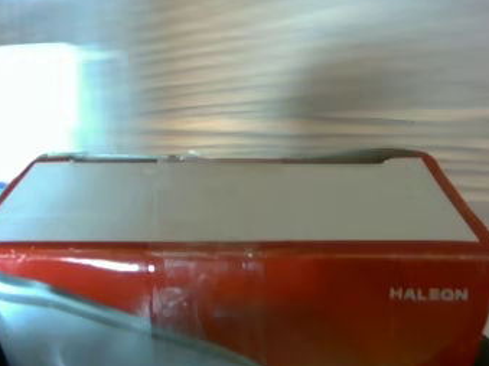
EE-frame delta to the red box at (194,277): Left by 0.2 centimetres, then up by 3.2 centimetres, then back by 2.7 centimetres
